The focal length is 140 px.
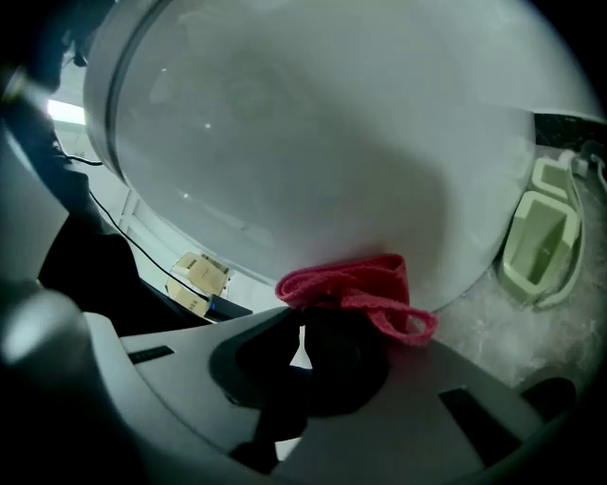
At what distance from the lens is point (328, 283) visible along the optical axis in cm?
10.0

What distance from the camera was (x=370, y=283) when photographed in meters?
0.099

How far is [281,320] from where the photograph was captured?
3.43 inches

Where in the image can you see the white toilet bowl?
(313, 143)

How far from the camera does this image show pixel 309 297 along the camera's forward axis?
0.104 meters

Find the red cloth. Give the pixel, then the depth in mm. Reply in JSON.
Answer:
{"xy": [365, 289], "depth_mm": 100}

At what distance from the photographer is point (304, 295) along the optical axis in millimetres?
103
